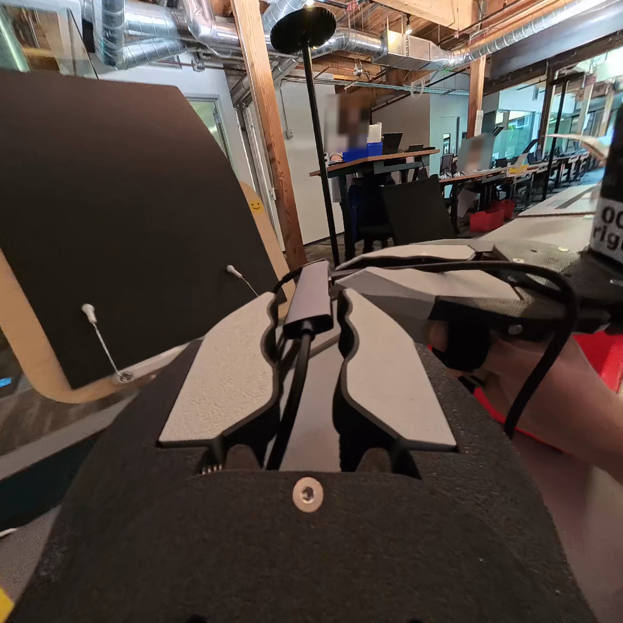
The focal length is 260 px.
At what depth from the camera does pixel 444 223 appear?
149.3 centimetres

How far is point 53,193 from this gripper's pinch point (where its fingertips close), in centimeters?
36.6

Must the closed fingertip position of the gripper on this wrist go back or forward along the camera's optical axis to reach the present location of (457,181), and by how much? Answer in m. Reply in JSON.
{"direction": "forward", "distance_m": 3.401}

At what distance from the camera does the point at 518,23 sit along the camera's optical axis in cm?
396.4

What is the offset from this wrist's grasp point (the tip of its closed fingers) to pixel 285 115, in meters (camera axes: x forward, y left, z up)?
(4.606, 0.480, 3.556)

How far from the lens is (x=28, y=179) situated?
0.299 metres

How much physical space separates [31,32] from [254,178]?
268.2 cm

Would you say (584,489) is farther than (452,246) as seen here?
Yes

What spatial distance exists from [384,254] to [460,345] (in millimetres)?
69

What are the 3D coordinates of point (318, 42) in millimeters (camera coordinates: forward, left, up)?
(1678, -45, 1728)

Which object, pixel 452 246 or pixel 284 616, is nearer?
pixel 284 616

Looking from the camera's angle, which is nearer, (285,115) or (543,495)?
(543,495)

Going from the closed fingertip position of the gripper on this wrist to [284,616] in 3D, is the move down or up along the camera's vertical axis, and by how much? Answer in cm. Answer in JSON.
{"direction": "down", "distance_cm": 5.1}

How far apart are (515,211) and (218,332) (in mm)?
6379

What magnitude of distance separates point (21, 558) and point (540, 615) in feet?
1.509

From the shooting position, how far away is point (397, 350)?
0.295 feet

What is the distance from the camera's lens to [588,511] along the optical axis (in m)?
0.235

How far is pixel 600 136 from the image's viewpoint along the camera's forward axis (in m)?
4.604

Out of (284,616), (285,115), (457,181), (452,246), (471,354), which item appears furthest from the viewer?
(285,115)

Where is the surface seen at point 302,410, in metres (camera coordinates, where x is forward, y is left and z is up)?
(0.398, 0.014, -0.152)

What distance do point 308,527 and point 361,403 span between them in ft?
0.106

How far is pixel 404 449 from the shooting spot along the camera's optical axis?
6.2 centimetres

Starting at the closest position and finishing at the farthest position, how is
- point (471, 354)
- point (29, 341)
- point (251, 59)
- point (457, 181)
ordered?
point (471, 354)
point (29, 341)
point (251, 59)
point (457, 181)

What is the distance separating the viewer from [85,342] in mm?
295

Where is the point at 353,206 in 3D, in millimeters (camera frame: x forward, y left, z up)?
(2951, -471, 1182)

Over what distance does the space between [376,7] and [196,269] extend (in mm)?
5653

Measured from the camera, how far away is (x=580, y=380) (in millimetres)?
146
